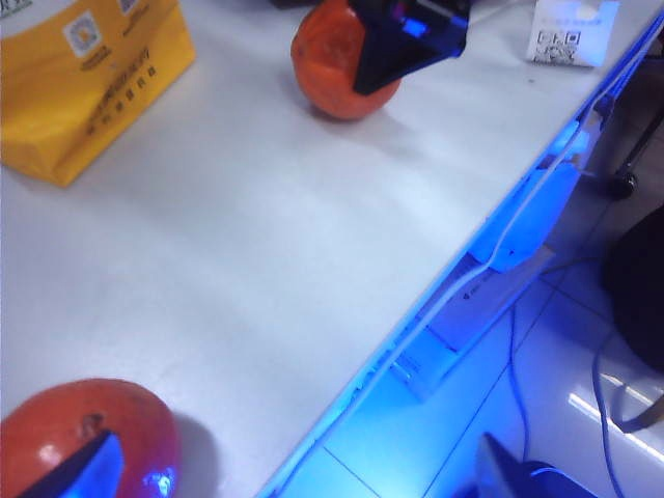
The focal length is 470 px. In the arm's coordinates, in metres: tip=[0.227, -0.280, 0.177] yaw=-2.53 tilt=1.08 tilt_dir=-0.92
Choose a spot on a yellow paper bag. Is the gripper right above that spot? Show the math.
Yellow paper bag: pixel (86, 64)
Spot straight below the gripper: below the picture
Gap right in the picture ≈ -0.146 m
Gap up in the picture ≈ 0.216 m
Picture right, in the arm's axes = (cos(yaw), sin(yaw)) = (cos(-2.53), sin(-2.53)) = (-0.819, -0.574)
Picture up, in the arm's axes = (-sin(yaw), cos(yaw)) = (0.574, -0.819)
Move = gap right × picture right + gap up × picture up = -0.146 × (-0.819, -0.574) + 0.216 × (0.574, -0.819) = (0.244, -0.093) m
Target = tip + move = (0.227, -0.280) + (0.244, -0.093) = (0.471, -0.373) m
Distance to move = √(0.244² + (-0.093)²) = 0.261 m
Lined up (within 0.02 m)? 0.261 ≥ 0.02, so no
